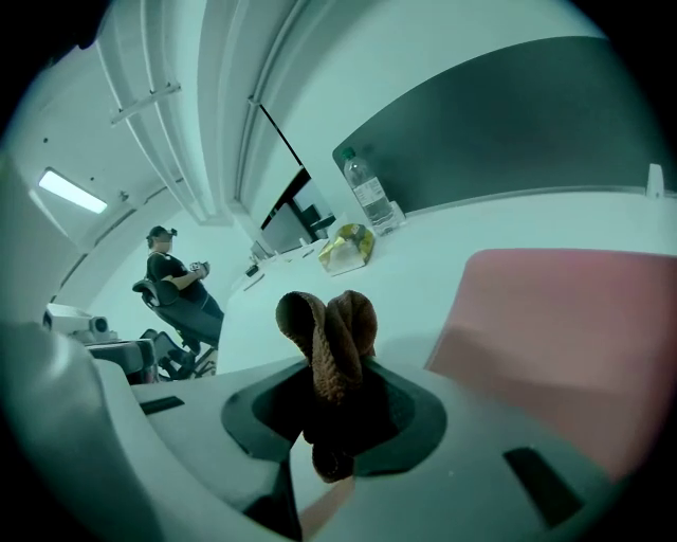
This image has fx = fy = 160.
Operator: Find the depth of the spot at pixel (215,165).
(1) 124 centimetres (2) 239 centimetres (3) 461 centimetres (4) 890 centimetres
Robot: (1)
Operator: Can you tell how far the spot at pixel (377,300) is from the camera?
(1) 21 centimetres (2) 10 centimetres
Robot: (1)
Operator: Depth reading at the spot at pixel (480,234)?
(1) 19 centimetres (2) 10 centimetres
Robot: (1)
Operator: In this picture, how far from the camera is the spot at pixel (197,205)?
(1) 182 centimetres (2) 104 centimetres
Robot: (1)
